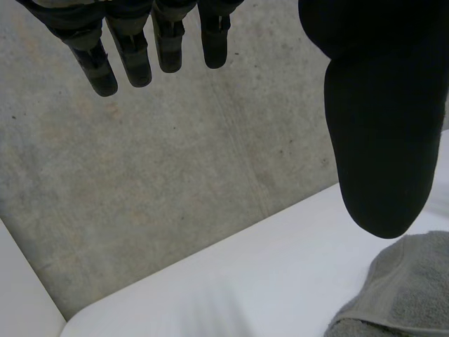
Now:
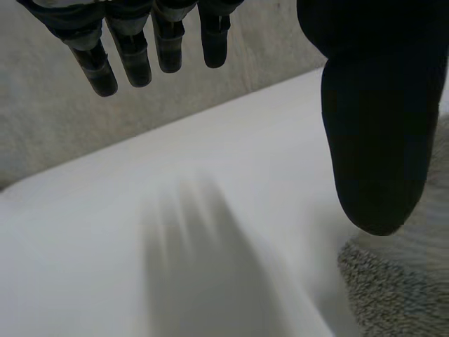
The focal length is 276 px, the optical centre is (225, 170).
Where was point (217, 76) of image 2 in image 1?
[239, 208]
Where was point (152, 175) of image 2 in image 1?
[194, 309]
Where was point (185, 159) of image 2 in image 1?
[219, 292]
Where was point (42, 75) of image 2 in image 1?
[107, 224]
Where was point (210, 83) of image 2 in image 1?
[233, 214]
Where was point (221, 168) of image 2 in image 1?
[249, 303]
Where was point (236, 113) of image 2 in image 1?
[257, 241]
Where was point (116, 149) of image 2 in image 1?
[160, 277]
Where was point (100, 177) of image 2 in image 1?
[151, 308]
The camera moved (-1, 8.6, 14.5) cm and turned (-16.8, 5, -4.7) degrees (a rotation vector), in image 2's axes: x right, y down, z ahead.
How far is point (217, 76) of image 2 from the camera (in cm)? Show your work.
Same point in image 1: (239, 208)
Lens distortion: small
Without the rotation = (239, 208) rotated by (16.8, -5, 4.7) degrees = (215, 127)
Shift in y = 127 - 76 = 51 px
Pixels from centre = 127 - 170 = -43 px
Depth = (focal length * move down - pixels from centre * move ahead) / shift = (276 * 8.6 - (-43) * 14.5) / 51 = (2373.6 - (-623.5)) / 51 = 2997.1 / 51 = 58.8 cm
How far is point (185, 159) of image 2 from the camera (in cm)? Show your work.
Same point in image 1: (219, 292)
Lens distortion: small
Without the rotation = (219, 292) rotated by (16.8, -5, 4.7) degrees = (190, 203)
Shift in y = 203 - 159 = 44 px
Pixels from centre = 203 - 170 = 33 px
Depth = (focal length * move down - pixels from centre * move ahead) / shift = (276 * 8.6 - 33 * 14.5) / 44 = (2373.6 - 478.5) / 44 = 1895.1 / 44 = 43.1 cm
